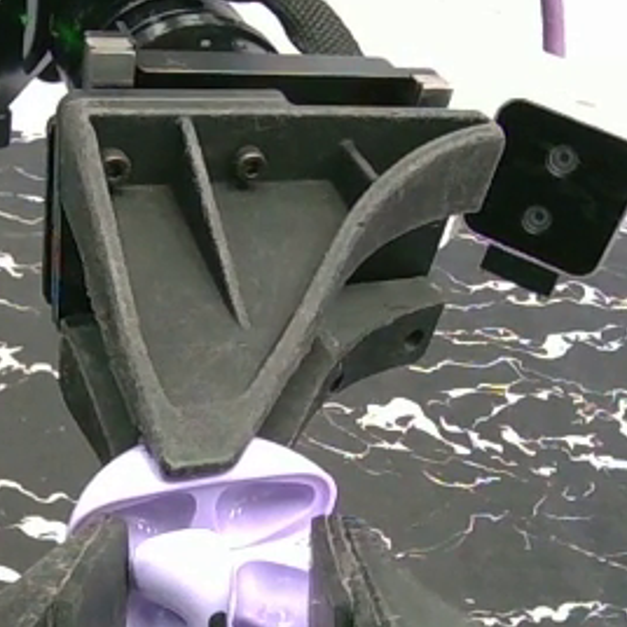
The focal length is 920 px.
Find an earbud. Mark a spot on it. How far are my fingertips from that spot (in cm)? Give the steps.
Where the fingertips would meet: pixel (218, 529), depth ≈ 14.9 cm
Earbud: pixel (181, 569), depth ≈ 14.6 cm
Ahead = object depth − fingertip depth = 14.6 − 14.9 = -0.3 cm
Right of the fingertips ≈ -0.6 cm
Down from the fingertips ≈ 0.6 cm
Distance = √(ahead² + right² + down²) = √((-0.3)² + (-0.6)² + 0.6²) = 0.9 cm
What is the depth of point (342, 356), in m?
0.218
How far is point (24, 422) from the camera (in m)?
0.423
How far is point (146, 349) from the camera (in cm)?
15.8
